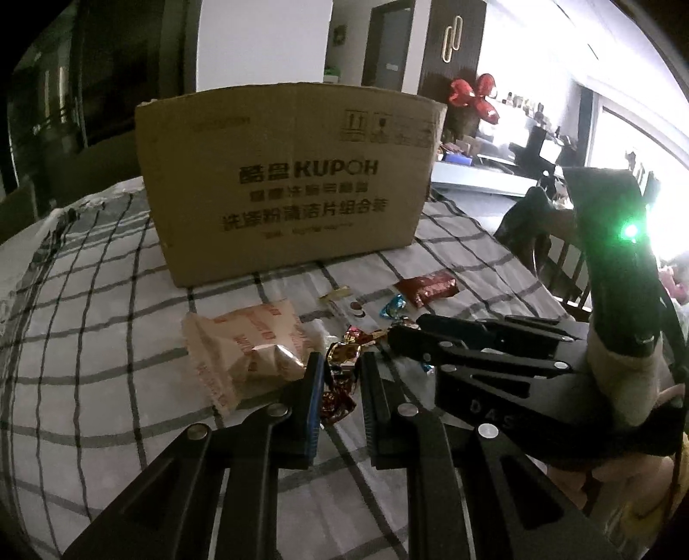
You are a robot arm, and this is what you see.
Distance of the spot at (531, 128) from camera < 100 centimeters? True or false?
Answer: False.
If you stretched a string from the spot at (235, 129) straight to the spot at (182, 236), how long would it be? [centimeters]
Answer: It comes to 8.3 centimeters.
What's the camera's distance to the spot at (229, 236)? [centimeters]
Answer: Approximately 17.9 centimeters.
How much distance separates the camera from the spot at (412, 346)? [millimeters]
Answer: Roughly 146 millimeters.
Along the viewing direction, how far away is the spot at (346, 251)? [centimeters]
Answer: That's 23.7 centimeters.
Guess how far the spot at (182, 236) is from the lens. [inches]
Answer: Estimated at 6.4 inches.
